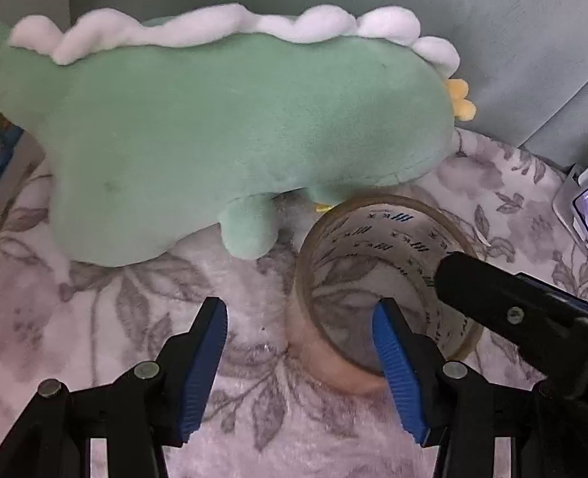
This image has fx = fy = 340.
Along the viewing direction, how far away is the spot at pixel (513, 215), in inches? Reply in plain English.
The camera sees the spot at pixel (513, 215) at a depth of 9.1 inches.
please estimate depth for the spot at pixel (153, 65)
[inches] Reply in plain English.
The estimated depth of the spot at pixel (153, 65) from the camera is 4.2 inches.
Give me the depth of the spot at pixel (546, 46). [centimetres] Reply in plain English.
The distance between the lens and the spot at pixel (546, 46) is 15.2 centimetres.
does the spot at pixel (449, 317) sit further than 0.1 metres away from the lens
Yes.
